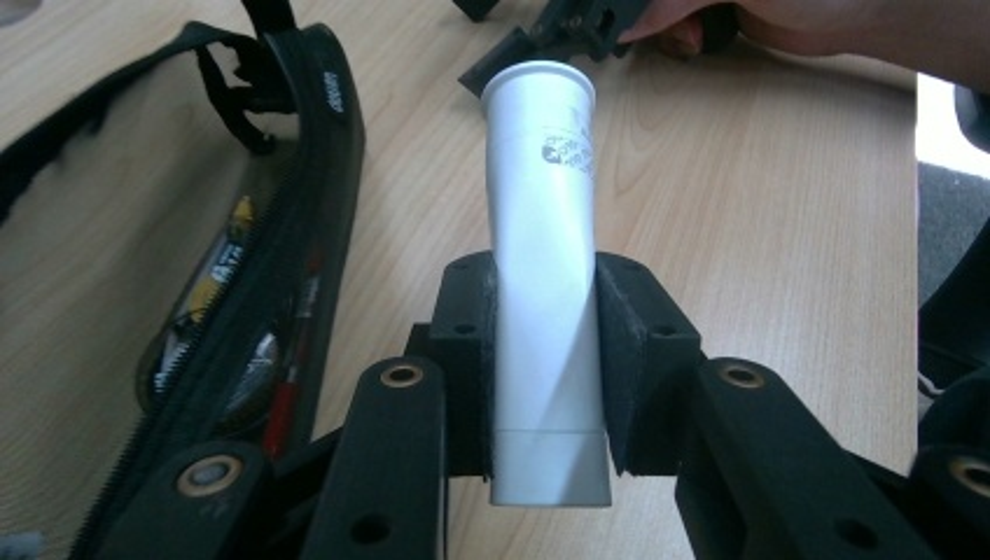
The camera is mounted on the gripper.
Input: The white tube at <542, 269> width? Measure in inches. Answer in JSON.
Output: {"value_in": 0.7}
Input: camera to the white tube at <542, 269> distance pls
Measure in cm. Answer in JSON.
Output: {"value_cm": 9.7}
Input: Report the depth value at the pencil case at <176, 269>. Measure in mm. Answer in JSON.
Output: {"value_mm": 207}
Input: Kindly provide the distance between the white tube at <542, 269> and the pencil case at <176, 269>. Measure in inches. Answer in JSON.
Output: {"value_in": 7.0}
